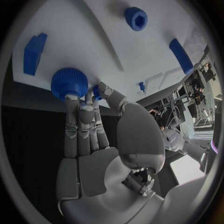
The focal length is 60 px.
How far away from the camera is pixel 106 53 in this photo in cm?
6.7

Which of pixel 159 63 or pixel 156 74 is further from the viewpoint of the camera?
pixel 156 74

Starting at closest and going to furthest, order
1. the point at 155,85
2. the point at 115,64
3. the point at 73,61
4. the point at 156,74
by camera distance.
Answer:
1. the point at 73,61
2. the point at 115,64
3. the point at 156,74
4. the point at 155,85

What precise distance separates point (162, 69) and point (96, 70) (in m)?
0.149

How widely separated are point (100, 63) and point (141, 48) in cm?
6.0

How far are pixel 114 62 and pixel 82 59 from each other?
1.80 inches

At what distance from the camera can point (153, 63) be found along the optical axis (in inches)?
3.51

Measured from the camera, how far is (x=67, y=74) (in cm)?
6.3

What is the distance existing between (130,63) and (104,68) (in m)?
0.040

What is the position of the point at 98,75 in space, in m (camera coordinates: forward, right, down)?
(0.096, -0.019, -0.049)

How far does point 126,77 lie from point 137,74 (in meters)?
0.024

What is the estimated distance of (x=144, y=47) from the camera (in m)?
0.061

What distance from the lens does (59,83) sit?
6.5cm

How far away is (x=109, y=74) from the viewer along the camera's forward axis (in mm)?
102

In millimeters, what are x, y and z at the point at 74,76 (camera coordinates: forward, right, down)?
(69, -46, -36)

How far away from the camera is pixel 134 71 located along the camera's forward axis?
4.13 inches

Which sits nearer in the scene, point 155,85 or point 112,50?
point 112,50

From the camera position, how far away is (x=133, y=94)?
212mm

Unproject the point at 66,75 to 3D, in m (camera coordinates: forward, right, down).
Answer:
(0.062, -0.055, -0.036)

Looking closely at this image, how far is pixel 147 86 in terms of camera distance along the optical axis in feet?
0.541

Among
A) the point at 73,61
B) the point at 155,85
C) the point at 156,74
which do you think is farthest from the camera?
the point at 155,85

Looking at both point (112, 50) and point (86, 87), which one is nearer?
point (112, 50)
